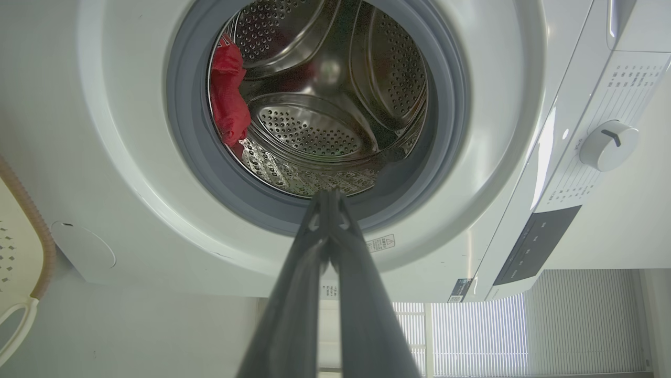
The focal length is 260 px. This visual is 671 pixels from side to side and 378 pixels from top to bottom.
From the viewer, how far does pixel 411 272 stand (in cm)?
40.5

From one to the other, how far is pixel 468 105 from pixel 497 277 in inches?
11.74

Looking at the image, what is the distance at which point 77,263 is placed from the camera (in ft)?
1.459

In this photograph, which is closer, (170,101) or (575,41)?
(575,41)

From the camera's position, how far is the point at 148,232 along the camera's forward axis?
1.266 ft

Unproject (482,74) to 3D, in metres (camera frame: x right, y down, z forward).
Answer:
(0.156, -0.111, 0.266)

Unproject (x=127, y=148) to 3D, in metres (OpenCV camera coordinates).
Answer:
(-0.265, -0.043, 0.329)

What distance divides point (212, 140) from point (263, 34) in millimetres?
373

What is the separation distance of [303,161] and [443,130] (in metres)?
0.511

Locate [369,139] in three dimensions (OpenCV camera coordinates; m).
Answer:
(0.105, -0.120, 0.745)

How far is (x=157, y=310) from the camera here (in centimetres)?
71.6

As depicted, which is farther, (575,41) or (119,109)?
(119,109)

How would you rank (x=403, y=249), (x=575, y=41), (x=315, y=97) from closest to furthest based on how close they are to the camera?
(x=575, y=41) → (x=403, y=249) → (x=315, y=97)

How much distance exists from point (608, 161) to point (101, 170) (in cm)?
62.4

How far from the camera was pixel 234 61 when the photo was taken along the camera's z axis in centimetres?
40.3

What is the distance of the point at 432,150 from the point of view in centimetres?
31.2

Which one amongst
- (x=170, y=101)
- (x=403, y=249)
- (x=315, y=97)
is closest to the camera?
(x=170, y=101)

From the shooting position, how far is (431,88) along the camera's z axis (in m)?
0.274

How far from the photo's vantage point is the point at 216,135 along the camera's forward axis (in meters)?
0.383

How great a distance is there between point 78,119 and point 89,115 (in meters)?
0.018

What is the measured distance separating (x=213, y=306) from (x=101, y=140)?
94.0cm

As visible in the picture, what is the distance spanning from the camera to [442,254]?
0.382 meters
